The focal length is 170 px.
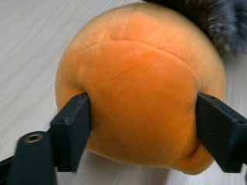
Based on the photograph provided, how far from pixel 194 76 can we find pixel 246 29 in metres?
0.100

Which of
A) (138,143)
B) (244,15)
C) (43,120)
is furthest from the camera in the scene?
(43,120)

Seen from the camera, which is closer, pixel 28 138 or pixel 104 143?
pixel 28 138

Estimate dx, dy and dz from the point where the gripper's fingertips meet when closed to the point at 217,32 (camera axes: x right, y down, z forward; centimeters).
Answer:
(6.6, -5.8, 2.4)

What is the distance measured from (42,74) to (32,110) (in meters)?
0.054

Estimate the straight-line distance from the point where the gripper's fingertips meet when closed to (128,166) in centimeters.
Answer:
6.7

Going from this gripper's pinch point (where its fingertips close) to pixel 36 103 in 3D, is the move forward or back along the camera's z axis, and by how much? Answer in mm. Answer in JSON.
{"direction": "forward", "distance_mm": 76}

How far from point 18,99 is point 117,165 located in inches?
5.33

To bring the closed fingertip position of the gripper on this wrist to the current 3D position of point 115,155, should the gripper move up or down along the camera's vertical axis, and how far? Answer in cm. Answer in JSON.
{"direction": "down", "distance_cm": 2.9}

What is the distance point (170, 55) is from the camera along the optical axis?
0.083 meters

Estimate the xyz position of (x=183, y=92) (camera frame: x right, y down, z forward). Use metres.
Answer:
(0.030, 0.000, 0.083)

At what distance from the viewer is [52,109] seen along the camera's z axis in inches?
7.23

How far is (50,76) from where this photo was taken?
213 mm

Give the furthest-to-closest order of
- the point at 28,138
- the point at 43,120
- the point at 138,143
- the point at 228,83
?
the point at 228,83, the point at 43,120, the point at 138,143, the point at 28,138

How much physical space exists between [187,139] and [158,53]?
47 millimetres

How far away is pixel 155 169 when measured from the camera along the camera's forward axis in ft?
0.473

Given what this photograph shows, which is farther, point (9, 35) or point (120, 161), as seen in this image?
point (9, 35)

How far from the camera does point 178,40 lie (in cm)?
8.8

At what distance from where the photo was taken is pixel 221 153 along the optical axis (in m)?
0.070

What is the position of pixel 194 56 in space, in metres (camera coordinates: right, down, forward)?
(0.038, -0.019, 0.088)

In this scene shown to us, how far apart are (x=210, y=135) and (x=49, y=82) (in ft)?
0.616

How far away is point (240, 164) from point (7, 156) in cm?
18.0

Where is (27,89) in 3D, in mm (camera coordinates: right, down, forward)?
(-115, -4, 202)

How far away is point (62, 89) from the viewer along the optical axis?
0.336ft

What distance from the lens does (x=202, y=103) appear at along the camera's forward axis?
85 mm

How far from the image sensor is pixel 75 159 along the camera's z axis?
6.8 centimetres

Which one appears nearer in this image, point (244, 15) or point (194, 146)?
point (194, 146)
